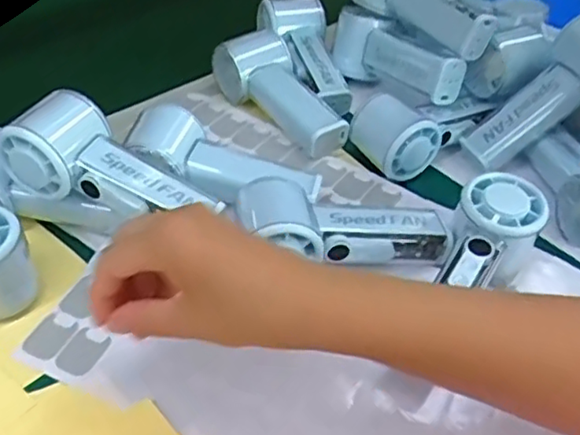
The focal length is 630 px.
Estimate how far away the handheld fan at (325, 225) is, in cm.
44.8
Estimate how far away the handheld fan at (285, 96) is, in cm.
57.1
